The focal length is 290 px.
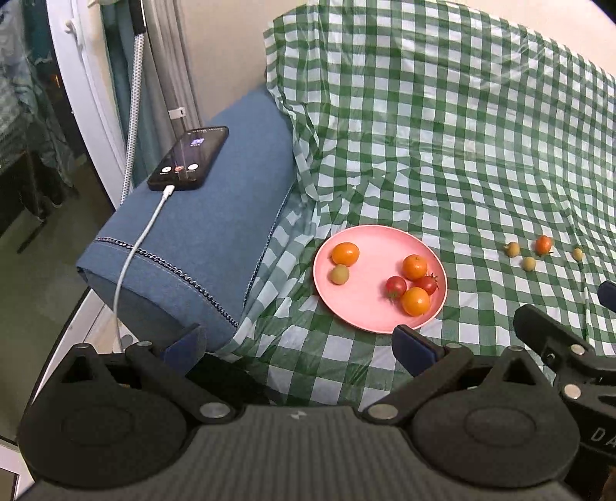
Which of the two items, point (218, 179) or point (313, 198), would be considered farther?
point (313, 198)

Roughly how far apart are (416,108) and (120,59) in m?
0.834

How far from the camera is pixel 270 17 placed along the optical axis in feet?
2.168

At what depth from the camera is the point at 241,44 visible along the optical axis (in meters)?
0.751

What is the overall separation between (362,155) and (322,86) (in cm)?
19.0

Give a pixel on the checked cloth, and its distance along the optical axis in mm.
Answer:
[443,154], 619 mm

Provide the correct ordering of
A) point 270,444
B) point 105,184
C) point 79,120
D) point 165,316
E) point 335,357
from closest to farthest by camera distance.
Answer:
point 270,444
point 165,316
point 335,357
point 79,120
point 105,184

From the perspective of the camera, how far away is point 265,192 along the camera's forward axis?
0.407 m

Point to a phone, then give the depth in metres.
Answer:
(189, 158), 0.346 metres

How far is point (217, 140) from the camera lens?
1.246 feet

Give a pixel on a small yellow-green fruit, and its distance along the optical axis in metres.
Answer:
(340, 274), 0.399 metres

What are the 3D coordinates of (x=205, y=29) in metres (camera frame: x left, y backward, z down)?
(0.328, -0.717, -0.788)

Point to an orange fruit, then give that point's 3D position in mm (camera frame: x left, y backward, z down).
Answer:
(345,253), at (-67, -416, -5)

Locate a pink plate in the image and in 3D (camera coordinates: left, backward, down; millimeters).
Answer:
(370, 270), at (-105, -423, 20)

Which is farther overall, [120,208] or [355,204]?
[355,204]

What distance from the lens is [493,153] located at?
0.583 m

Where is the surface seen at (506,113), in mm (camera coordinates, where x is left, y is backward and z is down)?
(-543, -535, -376)

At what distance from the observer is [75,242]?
85.3 centimetres

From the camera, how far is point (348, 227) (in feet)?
1.607

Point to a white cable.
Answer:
(135, 247)

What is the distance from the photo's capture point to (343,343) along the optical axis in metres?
0.345

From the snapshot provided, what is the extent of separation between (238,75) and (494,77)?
2.662ft

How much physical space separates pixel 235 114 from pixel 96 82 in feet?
2.164
